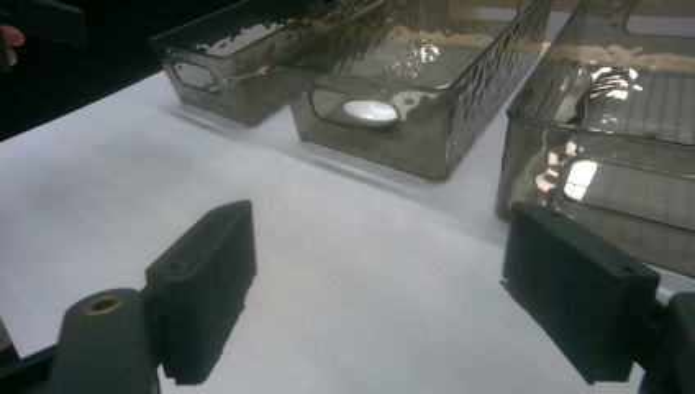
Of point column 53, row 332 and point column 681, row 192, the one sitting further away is point column 53, row 332.
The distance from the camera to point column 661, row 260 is 19 centimeters.
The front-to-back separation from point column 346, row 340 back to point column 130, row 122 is 23 centimeters.
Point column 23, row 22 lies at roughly 25 centimeters from the camera.
